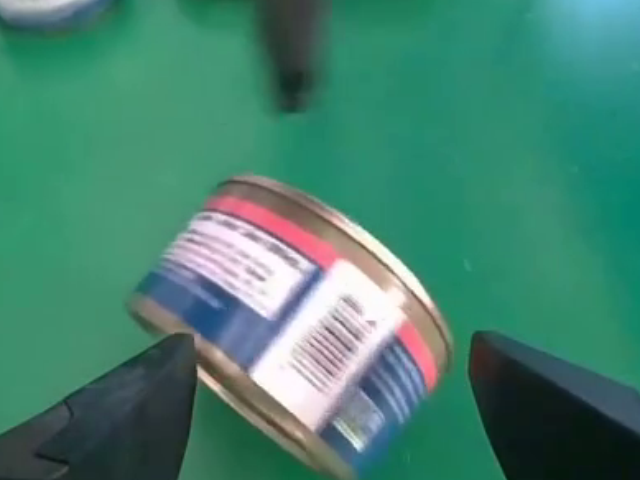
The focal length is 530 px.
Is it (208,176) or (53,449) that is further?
(208,176)

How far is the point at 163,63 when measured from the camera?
28.3cm

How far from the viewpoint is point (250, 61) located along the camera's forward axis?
284 millimetres

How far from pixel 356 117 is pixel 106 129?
4.78 inches

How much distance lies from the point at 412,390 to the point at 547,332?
3.65 inches

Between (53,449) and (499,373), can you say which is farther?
(499,373)

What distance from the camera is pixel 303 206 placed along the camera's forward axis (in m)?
0.125

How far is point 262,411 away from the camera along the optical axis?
0.379 ft

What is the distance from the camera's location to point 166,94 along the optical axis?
10.59 inches

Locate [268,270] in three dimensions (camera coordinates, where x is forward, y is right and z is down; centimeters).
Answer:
(11.9, -1.2, 0.7)

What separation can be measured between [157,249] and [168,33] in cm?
14.5

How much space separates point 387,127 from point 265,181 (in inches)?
5.43

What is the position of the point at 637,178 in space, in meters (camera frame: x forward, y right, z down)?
(0.240, 0.138, -0.027)

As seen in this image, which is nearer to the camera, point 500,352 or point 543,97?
point 500,352

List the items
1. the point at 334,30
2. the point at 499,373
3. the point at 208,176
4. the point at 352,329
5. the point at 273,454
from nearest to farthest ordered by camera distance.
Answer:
1. the point at 499,373
2. the point at 352,329
3. the point at 273,454
4. the point at 208,176
5. the point at 334,30

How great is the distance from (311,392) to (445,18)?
0.256m

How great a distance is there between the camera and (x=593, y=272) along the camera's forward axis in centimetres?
21.3

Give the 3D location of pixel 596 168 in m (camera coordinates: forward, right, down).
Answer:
(0.243, 0.121, -0.031)

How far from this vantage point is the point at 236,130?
0.837ft

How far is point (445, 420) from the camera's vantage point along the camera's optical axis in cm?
18.0

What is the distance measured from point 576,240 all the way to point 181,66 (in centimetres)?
20.8

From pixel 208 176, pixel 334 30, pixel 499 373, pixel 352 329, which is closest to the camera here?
pixel 499 373

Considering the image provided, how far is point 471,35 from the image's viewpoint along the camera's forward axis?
0.296m
